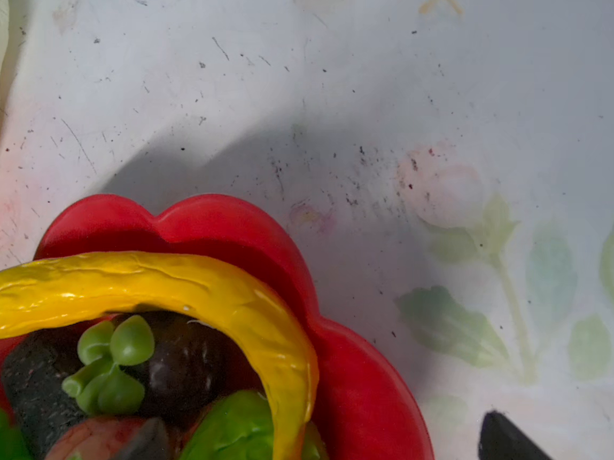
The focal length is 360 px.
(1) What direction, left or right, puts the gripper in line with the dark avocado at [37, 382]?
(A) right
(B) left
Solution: B
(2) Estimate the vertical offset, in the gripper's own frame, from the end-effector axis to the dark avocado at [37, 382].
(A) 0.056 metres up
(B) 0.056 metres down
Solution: B
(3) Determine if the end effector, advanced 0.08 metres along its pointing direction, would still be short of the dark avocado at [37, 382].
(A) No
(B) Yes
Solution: A
